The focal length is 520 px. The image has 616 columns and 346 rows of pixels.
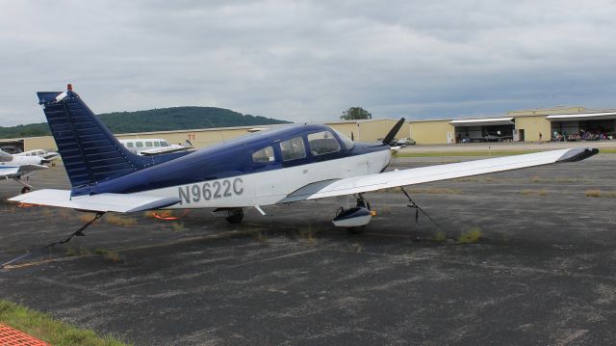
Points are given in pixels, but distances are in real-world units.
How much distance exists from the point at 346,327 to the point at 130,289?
11.1ft

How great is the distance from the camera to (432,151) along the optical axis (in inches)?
2098

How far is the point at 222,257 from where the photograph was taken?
9172 millimetres

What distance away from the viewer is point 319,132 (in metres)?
11.5

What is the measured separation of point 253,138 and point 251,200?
145 centimetres

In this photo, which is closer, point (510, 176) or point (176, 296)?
point (176, 296)

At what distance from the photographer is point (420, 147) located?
67.4 m

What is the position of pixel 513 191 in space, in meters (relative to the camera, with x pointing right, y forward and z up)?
(6.83, 17.33, -0.61)

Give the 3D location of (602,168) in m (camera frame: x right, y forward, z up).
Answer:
(14.89, 26.41, 0.24)

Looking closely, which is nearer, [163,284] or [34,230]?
[163,284]

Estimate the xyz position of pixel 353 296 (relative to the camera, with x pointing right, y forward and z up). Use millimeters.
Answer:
(580, 6617, -1563)

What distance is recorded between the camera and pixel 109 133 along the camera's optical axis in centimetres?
990

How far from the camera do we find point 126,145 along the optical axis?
44094 millimetres

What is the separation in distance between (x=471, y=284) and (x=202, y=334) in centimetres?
359

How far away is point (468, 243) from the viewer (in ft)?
31.2

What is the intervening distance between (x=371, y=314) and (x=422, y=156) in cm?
4059

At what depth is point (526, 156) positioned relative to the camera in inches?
387

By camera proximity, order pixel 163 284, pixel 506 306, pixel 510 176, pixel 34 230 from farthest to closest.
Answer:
pixel 510 176 > pixel 34 230 > pixel 163 284 > pixel 506 306

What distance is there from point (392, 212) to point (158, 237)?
606 cm

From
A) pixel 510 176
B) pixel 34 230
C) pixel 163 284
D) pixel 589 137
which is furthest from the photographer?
pixel 589 137

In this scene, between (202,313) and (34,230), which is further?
(34,230)

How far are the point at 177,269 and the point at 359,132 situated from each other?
228 feet

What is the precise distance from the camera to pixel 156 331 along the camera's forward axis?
556cm
